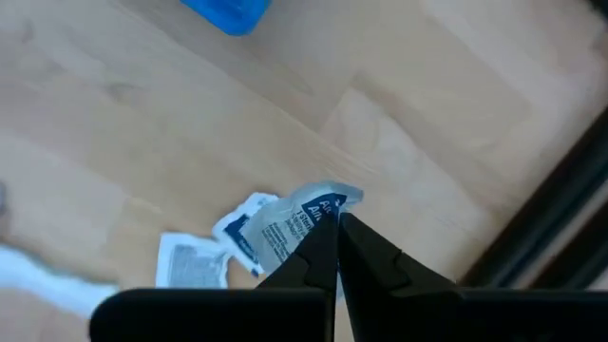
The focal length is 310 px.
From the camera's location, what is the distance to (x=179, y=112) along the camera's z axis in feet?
0.584

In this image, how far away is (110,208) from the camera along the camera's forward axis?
0.189 metres

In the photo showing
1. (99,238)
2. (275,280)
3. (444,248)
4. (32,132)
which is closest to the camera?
(275,280)

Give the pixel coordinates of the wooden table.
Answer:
(115, 114)

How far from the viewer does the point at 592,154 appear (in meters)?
0.214

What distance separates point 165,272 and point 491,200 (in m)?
0.230

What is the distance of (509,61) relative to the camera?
19.1 centimetres

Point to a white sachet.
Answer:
(302, 223)

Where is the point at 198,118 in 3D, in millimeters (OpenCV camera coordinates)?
(-62, -32, 180)

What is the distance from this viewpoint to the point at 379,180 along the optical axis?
20.3 centimetres

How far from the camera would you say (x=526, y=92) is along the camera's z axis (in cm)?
19.8

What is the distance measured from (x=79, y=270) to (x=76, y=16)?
15.2cm

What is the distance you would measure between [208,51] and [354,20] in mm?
85

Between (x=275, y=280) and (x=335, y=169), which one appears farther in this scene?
(x=335, y=169)

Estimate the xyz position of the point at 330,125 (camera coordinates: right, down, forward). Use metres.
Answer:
(0.016, -0.029, 0.190)

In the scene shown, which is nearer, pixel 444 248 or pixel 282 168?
pixel 282 168

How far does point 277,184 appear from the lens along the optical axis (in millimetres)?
196

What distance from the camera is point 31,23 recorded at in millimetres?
158

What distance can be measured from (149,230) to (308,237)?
15.2cm
